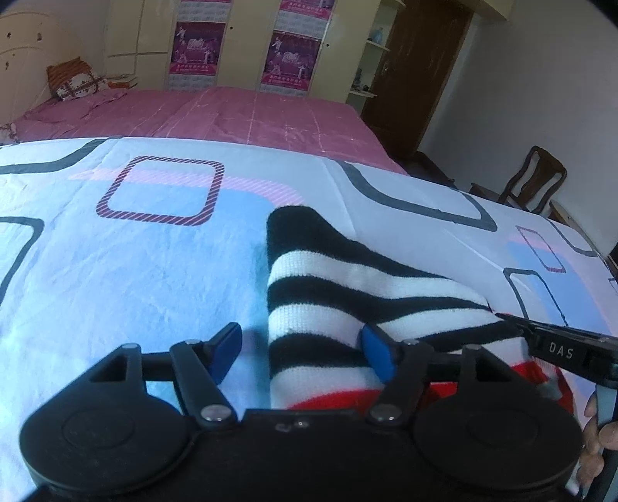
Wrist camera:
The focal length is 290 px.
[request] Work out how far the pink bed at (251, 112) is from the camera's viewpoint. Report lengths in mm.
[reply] 1164 mm.
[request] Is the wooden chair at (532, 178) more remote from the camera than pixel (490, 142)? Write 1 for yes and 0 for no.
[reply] 0
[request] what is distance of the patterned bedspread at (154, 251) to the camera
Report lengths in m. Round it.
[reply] 0.19 m.
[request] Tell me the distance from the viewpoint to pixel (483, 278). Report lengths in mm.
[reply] 264 mm.
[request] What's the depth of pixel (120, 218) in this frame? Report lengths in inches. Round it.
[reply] 8 in.
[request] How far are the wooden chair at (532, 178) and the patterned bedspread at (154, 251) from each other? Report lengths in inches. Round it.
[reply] 98 in.
